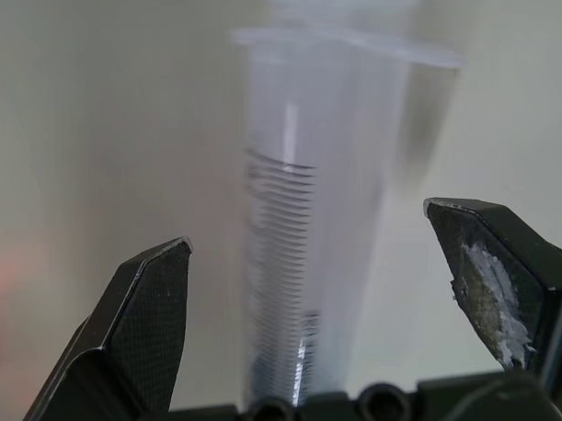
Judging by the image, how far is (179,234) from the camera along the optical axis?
0.112 meters

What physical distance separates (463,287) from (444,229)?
1.5 centimetres

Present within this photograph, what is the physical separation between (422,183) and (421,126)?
0.057 ft

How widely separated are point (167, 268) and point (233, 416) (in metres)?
0.040

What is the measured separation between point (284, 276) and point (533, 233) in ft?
0.191

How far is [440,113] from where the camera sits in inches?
4.26

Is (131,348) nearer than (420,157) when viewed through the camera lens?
Yes

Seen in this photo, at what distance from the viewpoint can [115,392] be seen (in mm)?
62

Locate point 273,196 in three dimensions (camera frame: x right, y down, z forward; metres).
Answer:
(-0.002, -0.004, 0.095)

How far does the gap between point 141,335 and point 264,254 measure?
0.041 meters

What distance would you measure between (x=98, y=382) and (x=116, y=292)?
1.7 cm

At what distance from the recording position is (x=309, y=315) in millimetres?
105

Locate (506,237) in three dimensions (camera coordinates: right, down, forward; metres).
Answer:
(0.043, 0.005, 0.069)

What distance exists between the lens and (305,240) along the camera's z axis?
0.098 meters

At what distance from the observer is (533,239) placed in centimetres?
6.8

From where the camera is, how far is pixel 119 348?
63 mm

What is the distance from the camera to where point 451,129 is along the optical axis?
0.361 ft

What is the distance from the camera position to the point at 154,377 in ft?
0.231

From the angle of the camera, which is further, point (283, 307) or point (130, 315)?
point (283, 307)

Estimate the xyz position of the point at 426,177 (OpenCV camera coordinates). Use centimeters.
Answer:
(4.5, -1.0, 11.4)

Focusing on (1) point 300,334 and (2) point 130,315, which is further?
(1) point 300,334
